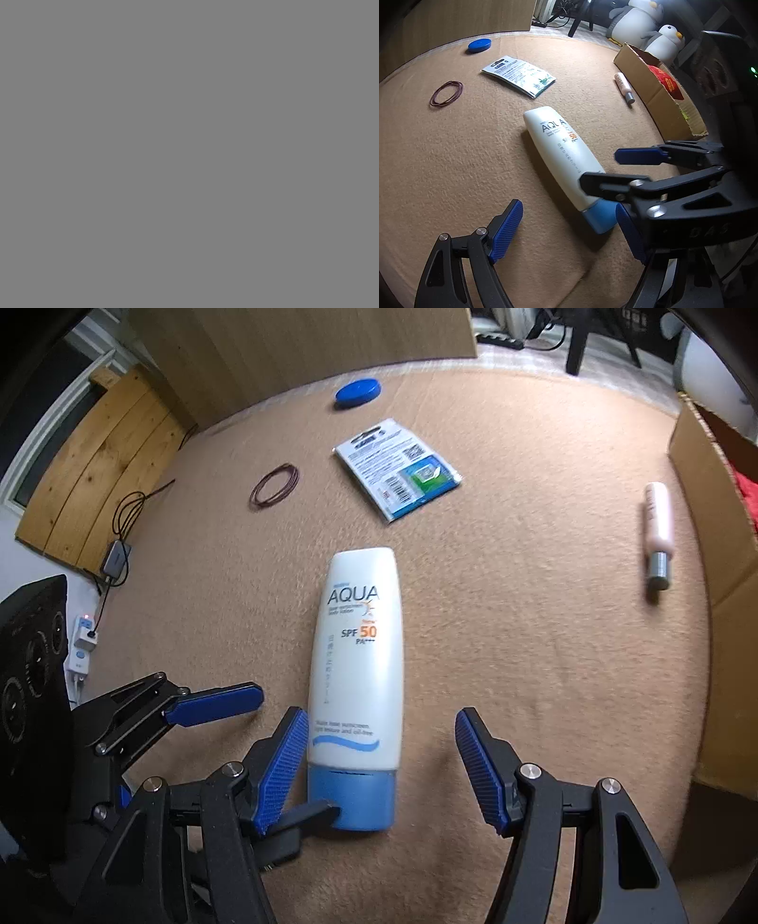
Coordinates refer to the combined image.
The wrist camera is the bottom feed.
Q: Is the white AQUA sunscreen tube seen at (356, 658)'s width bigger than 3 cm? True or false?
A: True.
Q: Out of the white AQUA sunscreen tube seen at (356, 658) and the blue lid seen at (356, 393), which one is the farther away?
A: blue lid
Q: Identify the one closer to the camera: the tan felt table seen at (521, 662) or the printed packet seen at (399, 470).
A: tan felt table
